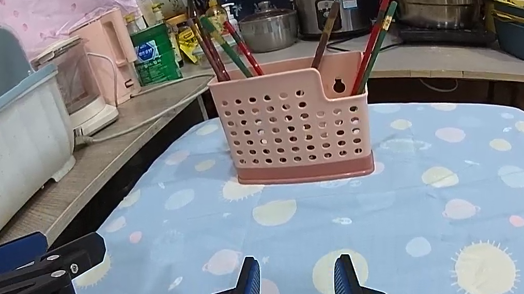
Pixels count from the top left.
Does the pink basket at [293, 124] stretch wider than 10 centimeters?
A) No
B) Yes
B)

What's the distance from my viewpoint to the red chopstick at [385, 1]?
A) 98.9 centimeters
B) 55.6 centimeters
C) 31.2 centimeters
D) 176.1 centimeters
C)

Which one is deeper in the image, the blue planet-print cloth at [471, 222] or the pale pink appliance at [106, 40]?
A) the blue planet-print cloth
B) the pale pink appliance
B)

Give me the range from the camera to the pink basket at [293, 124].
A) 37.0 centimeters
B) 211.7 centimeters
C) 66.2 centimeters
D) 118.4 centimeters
A)

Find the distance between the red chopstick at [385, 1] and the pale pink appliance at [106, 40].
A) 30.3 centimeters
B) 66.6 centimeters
B)

